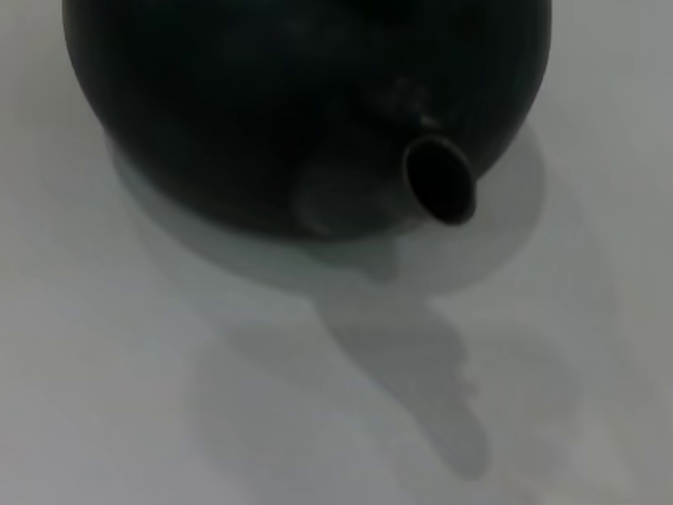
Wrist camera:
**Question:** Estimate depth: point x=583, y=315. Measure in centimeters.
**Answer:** 27.1 cm

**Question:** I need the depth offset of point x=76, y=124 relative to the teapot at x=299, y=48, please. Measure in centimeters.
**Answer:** 6.8 cm

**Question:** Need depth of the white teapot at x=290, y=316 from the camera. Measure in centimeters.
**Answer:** I'd need a view that shows the white teapot, and this one doesn't.

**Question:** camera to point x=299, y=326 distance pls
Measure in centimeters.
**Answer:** 24.7 cm

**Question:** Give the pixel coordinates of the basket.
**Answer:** I can't tell, because I don't see any basket.

